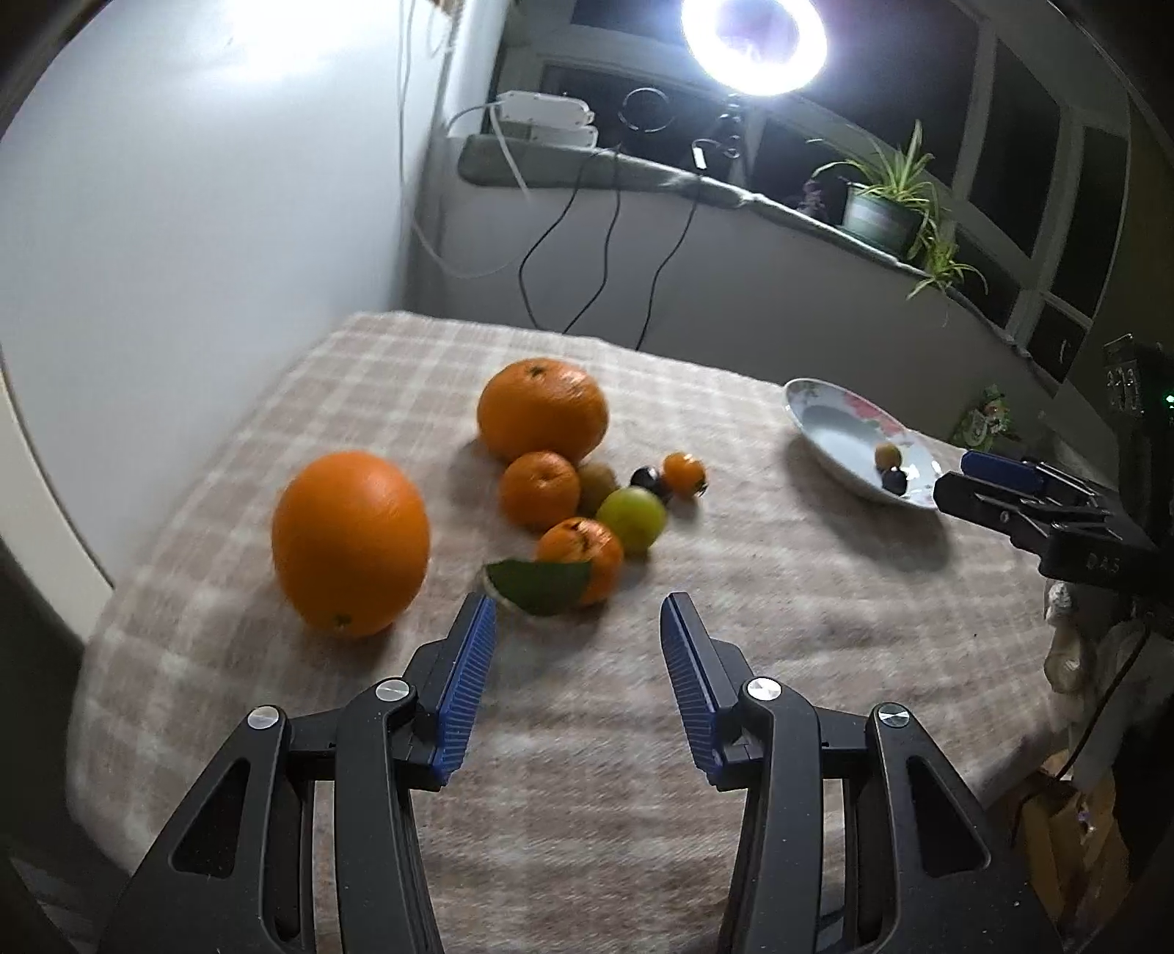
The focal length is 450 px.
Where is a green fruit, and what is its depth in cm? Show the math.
Location: (633, 514)
Endpoints: (613, 491), (654, 541)
Span in the image = √((654 - 613)² + (541 - 491)²) = 65 px
Physical span ≈ 3.1 cm
Depth = focal length · physical span / span in the image = 450 · 3.1 / 65 = 21.5 cm
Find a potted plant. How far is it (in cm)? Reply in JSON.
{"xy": [886, 213], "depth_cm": 54.5}
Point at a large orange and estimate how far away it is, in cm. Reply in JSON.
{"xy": [348, 521], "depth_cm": 13.3}
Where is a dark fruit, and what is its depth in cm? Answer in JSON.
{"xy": [894, 481], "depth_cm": 30.2}
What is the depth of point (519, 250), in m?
0.58
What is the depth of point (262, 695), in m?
0.12
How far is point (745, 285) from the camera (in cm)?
61.8
